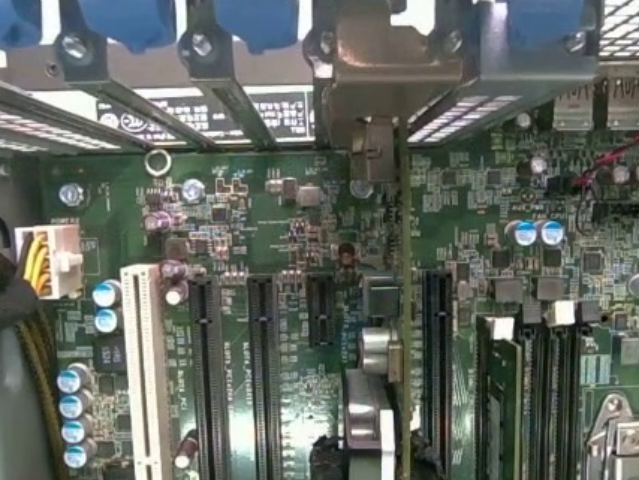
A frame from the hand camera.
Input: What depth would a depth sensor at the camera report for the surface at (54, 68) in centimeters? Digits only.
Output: 10.7
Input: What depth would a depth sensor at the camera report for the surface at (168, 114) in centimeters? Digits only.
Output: 14.2
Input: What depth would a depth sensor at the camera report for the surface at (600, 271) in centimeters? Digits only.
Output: 20.8
